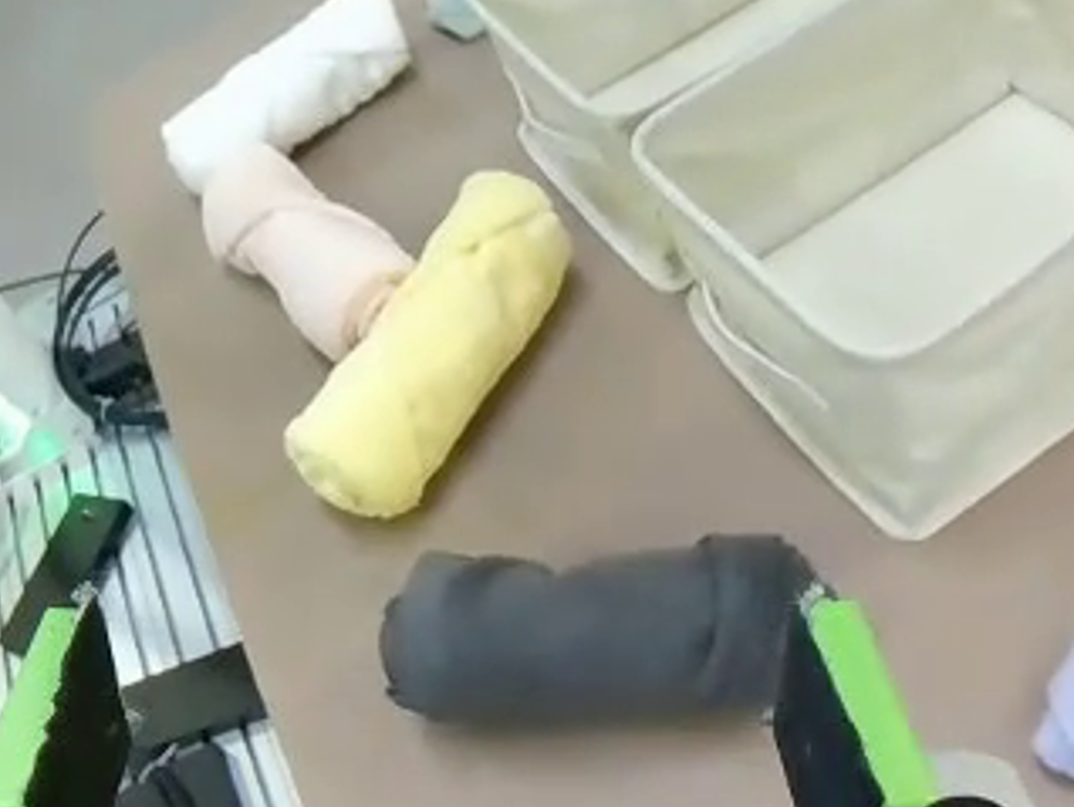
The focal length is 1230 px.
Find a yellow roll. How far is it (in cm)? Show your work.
Position in the image: (410, 386)
Edge pixels: (328, 498), (546, 197)
Apparent span = sqrt((546 - 328)^2 + (498 - 197)^2) = 372 px
True span: about 21.7 cm
Distance = focal length * true span / apparent span = 1230 * 21.7 / 372 = 71.8 cm
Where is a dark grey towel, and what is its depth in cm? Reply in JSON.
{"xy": [650, 633], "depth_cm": 51.2}
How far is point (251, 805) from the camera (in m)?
0.764
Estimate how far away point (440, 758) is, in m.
0.587
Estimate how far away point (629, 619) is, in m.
0.518
